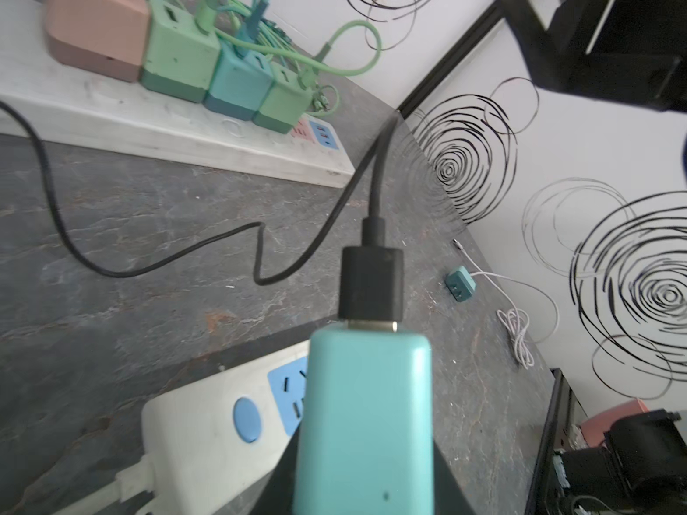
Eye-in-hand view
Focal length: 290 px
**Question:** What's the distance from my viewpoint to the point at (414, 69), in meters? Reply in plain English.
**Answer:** 0.741 m, roughly.

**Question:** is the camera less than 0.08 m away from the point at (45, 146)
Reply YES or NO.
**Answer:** NO

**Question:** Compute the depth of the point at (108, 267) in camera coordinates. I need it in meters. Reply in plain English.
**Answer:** Close to 0.171 m.

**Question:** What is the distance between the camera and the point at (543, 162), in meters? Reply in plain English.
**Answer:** Roughly 0.634 m from the viewpoint.

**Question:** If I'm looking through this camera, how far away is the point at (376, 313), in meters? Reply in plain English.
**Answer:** The camera is 0.066 m from the point at (376, 313).

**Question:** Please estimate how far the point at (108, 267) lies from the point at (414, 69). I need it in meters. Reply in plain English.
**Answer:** Roughly 0.793 m in a straight line.

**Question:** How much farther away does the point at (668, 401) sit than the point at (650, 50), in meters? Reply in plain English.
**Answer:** 0.372 m, approximately.

